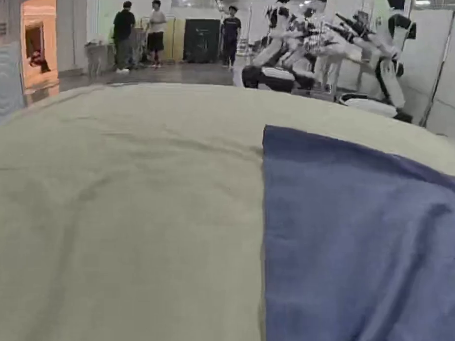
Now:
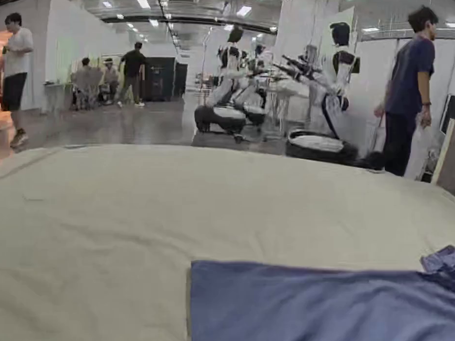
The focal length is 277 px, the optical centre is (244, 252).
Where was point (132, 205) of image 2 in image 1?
[185, 121]
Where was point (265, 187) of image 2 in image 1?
[329, 122]
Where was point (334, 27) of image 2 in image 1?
out of view
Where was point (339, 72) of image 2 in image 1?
[394, 36]
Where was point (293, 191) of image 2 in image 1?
[359, 130]
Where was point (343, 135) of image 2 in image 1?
[397, 102]
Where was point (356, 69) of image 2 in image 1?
[412, 34]
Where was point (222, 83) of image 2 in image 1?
[271, 44]
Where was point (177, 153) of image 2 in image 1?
[230, 89]
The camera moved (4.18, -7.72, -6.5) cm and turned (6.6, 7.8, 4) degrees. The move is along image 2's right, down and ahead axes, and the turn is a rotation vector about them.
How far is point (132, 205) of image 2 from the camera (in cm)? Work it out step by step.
Same point in image 1: (185, 121)
Lens distortion: too large to triangulate
Depth ≈ 52.2 cm
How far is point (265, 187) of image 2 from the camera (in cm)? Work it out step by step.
Same point in image 1: (329, 122)
Lens distortion: too large to triangulate
Depth ≈ 70.8 cm
